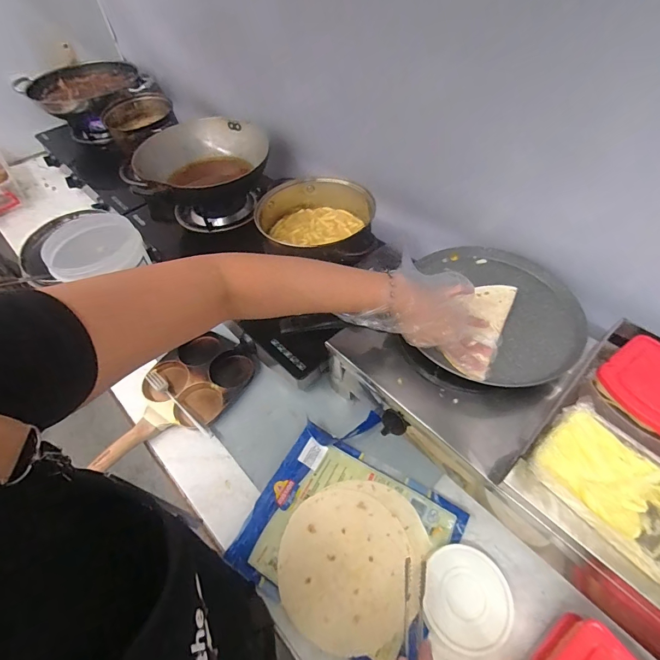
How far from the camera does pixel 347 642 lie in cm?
46.9

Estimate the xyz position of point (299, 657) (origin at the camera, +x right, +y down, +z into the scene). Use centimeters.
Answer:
(-3.9, 42.4, 46.4)

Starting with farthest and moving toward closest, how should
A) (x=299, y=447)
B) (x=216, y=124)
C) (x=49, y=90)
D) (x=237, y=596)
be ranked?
(x=49, y=90) → (x=216, y=124) → (x=299, y=447) → (x=237, y=596)

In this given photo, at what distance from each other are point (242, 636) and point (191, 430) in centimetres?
36.3

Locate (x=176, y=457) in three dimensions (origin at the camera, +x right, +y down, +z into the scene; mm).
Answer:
(-268, 223, 627)

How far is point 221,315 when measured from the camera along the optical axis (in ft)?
1.11

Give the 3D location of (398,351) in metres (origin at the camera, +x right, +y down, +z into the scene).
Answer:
(0.116, 0.036, 0.610)

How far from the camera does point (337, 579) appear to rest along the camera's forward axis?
50.8 cm

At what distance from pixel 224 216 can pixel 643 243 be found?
899mm

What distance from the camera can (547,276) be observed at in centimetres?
59.9

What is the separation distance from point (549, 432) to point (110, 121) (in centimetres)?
124.8

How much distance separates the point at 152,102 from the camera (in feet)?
3.33

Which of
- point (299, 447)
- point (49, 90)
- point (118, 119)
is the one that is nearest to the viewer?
point (299, 447)

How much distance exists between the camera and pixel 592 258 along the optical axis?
0.74 m

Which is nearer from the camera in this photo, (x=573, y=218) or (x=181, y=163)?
(x=573, y=218)

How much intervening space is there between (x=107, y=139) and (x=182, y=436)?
1054 millimetres

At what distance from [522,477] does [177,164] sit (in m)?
1.00

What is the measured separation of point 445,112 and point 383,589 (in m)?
0.92

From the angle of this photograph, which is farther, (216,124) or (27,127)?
(27,127)

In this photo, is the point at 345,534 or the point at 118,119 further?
the point at 118,119

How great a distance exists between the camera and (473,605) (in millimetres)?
465

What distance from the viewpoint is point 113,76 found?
3.844ft

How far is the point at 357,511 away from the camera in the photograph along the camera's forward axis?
55.9cm
